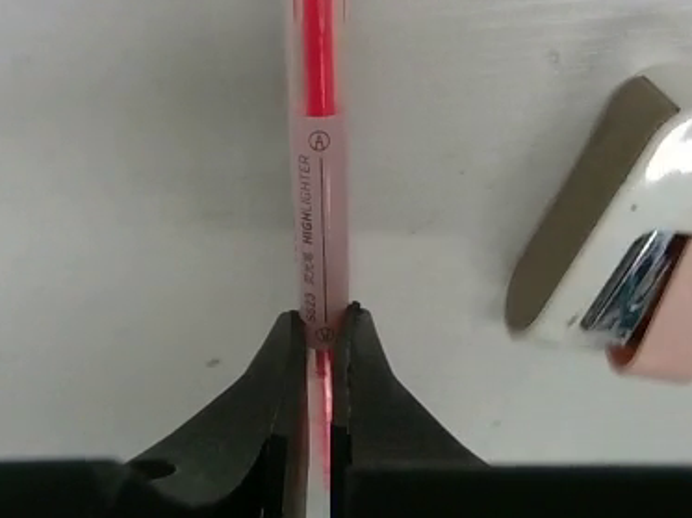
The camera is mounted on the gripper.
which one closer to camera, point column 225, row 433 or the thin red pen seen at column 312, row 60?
Point column 225, row 433.
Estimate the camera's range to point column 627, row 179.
About 13.4 centimetres.
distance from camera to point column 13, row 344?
About 19.4 centimetres.
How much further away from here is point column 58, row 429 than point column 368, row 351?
About 9.2 centimetres.
